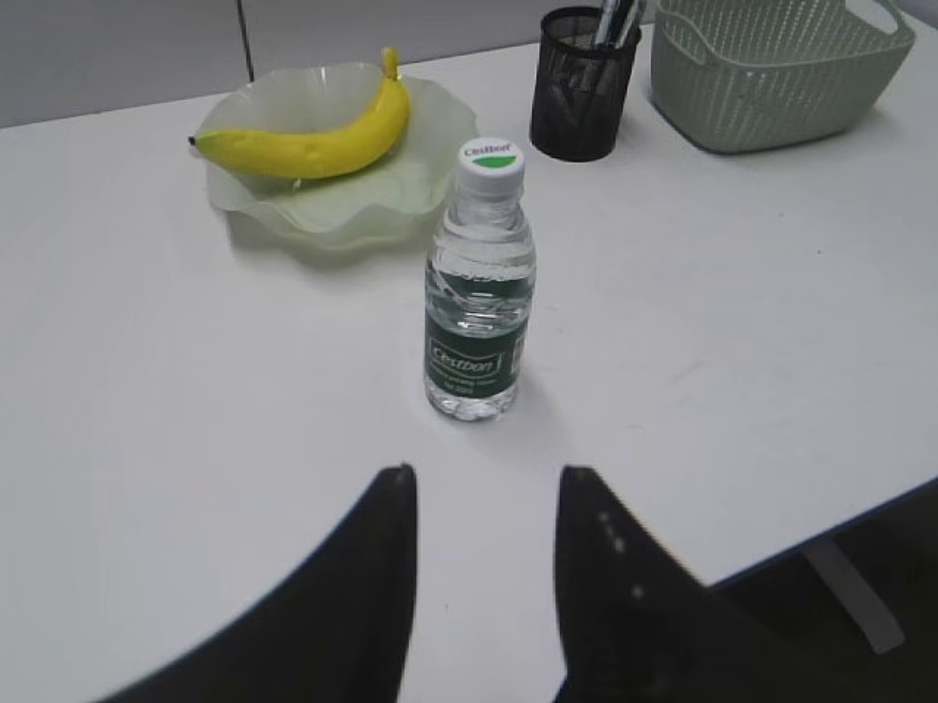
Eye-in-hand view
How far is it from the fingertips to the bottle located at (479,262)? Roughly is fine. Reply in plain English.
Roughly 24 centimetres.

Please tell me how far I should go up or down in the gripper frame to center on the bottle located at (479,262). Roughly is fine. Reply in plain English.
Move 2 centimetres down.

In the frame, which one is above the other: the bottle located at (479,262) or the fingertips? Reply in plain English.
The bottle located at (479,262) appears above the fingertips in the frame.

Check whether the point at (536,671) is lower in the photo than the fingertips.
Yes.

